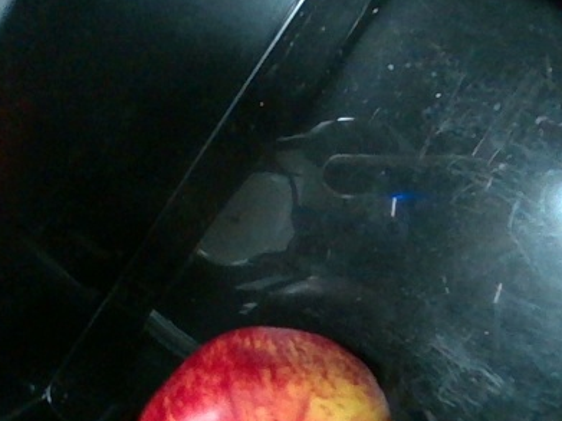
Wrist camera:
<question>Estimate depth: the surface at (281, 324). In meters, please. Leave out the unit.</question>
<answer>0.185</answer>
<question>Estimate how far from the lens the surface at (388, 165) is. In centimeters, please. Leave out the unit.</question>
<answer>17.6</answer>
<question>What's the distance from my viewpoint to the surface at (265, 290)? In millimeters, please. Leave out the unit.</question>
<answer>186</answer>
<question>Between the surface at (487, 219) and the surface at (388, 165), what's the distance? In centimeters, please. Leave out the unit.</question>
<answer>3.5</answer>
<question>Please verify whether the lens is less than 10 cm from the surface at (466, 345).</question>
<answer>No</answer>
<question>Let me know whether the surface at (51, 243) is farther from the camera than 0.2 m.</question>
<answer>No</answer>
